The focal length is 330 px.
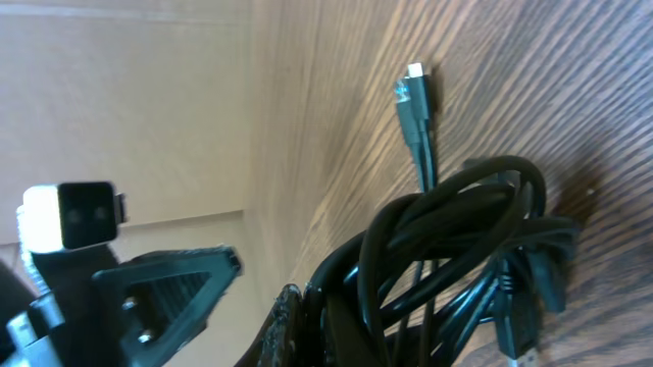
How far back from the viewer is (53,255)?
0.20 meters

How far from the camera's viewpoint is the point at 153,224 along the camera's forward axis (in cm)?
105.9

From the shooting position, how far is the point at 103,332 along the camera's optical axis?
18.7 centimetres

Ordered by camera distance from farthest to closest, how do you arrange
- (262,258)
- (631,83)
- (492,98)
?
(262,258)
(492,98)
(631,83)

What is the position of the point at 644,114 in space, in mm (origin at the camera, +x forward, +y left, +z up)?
(100, -97, 20)

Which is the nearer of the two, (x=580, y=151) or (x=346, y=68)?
(x=580, y=151)

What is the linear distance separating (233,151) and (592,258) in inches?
31.70

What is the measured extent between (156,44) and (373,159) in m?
0.50

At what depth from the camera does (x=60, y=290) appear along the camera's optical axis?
0.17 metres

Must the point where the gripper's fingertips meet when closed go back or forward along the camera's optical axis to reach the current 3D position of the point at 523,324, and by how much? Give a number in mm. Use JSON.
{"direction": "forward", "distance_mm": 42}

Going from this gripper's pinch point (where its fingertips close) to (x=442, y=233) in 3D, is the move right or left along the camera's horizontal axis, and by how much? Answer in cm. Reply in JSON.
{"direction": "right", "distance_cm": 3.3}

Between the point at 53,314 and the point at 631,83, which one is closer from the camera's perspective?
the point at 631,83

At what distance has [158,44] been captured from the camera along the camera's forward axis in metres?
0.56

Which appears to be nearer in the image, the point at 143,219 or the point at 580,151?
the point at 580,151

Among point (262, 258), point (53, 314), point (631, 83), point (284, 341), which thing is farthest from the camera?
point (262, 258)

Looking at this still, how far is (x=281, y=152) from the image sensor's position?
497mm

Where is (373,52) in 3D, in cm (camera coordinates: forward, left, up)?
(22.8, -3.5, 8.9)

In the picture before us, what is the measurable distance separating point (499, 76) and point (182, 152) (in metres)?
0.78

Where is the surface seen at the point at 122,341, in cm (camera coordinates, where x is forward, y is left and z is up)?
(18.6, 11.4, -9.0)

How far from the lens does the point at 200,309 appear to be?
0.622 feet

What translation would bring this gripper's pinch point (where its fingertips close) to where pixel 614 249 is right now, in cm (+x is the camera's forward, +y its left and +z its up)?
(1.8, -10.0, 1.2)

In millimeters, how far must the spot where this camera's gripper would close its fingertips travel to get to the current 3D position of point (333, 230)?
256

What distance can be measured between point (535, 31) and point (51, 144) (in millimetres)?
831

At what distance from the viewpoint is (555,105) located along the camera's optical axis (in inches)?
4.84

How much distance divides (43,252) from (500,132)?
25.5cm

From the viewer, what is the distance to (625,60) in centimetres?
10.2
